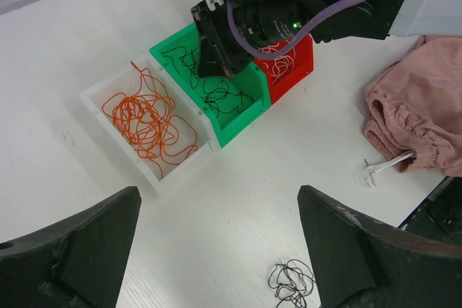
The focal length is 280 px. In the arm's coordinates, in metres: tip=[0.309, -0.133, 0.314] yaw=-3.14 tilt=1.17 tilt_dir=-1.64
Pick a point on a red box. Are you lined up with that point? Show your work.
Red box: at (301, 68)
Spot straight below the gripper: (189, 219)
Offset right in the image ≈ 0.194 m
Offset up in the image ≈ 0.264 m
Image right, in the arm's axes = (cos(yaw), sin(yaw)) = (cos(-3.14), sin(-3.14)) = (-1.000, -0.002)
Image up, in the arm's axes = (-sin(yaw), cos(yaw)) = (0.002, -1.000)
Move = offset right × image right + offset up × image up = 0.194 × (-1.000, -0.002) + 0.264 × (0.002, -1.000) = (-0.193, -0.264) m
Goal = tip + move = (0.309, -0.133) + (-0.193, -0.264) = (0.116, -0.397) m
Distance to move = √((-0.193)² + (-0.264)²) = 0.327 m
Lined up (within 0.02 m)? 0.327 ≥ 0.02, so no
